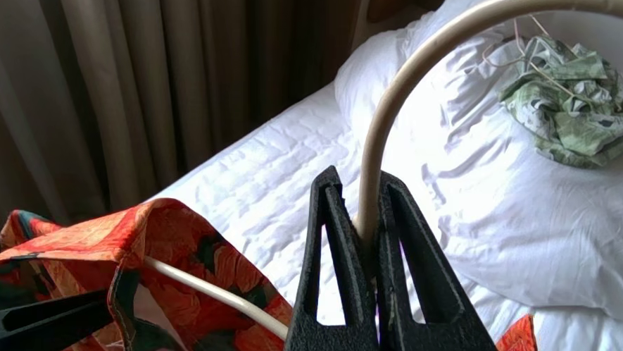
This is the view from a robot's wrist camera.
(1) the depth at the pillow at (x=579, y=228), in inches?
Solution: about 32.4 inches
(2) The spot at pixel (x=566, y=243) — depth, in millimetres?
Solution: about 827 millimetres
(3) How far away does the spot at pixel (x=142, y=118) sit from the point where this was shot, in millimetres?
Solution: about 1665 millimetres
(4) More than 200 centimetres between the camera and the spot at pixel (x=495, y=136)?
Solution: no
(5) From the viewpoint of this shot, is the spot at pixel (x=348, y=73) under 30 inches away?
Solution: no
